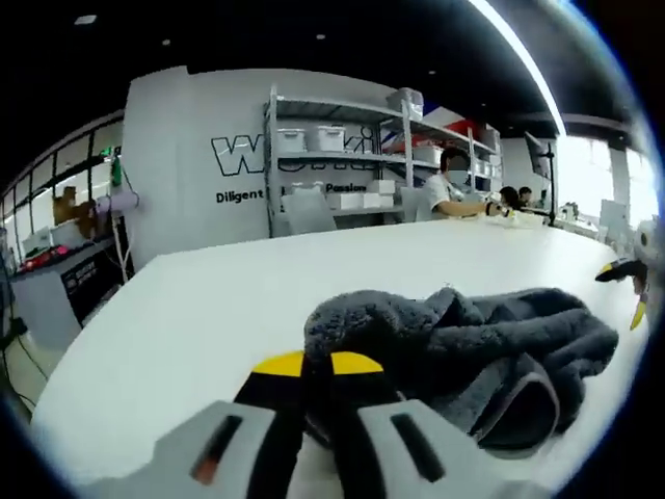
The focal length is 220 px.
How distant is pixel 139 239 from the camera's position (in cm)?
139.4

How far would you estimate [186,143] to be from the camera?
55.71 inches

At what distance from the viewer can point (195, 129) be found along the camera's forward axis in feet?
4.636

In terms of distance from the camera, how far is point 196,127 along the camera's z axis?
1412mm
